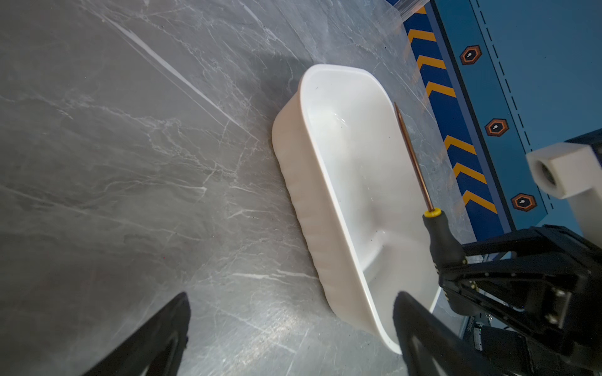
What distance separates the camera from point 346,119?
0.962 feet

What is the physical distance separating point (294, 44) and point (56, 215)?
0.891 ft

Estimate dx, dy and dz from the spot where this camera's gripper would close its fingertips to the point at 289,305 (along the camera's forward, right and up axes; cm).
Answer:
(9.0, -0.6, -4.7)

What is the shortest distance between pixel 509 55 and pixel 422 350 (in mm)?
772

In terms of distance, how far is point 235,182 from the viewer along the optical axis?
17.9cm

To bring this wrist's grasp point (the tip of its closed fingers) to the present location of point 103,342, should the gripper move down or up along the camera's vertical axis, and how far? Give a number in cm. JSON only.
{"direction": "down", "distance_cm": 2.8}

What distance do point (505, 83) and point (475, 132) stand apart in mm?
127

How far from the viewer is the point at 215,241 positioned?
15.8 centimetres

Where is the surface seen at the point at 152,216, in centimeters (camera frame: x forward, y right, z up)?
(13.8, -9.4, -1.9)

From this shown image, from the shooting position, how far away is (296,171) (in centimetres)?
18.6

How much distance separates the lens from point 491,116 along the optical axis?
1.913ft

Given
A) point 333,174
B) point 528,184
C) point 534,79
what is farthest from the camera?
point 528,184

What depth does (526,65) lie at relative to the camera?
0.52m

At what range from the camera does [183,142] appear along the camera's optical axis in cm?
16.0

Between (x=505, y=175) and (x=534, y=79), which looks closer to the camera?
(x=534, y=79)

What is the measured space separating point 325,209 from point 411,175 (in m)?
0.16

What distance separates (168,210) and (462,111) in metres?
0.78

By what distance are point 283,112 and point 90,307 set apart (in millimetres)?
175

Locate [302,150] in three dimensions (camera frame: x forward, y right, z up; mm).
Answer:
(172, 5, 26)

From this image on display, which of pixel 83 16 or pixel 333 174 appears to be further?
pixel 333 174

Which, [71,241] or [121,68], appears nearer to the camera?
[71,241]

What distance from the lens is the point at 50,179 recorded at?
11.3 cm

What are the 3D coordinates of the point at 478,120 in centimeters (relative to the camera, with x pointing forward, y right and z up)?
(60.2, 52.2, 17.2)

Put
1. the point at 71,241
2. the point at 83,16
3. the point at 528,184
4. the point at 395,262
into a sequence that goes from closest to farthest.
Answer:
the point at 71,241 → the point at 83,16 → the point at 395,262 → the point at 528,184

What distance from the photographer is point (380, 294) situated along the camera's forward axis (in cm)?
25.8

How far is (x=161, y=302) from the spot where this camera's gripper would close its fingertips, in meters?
0.09

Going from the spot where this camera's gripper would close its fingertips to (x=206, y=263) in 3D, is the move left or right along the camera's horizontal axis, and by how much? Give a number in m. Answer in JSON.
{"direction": "left", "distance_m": 0.064}
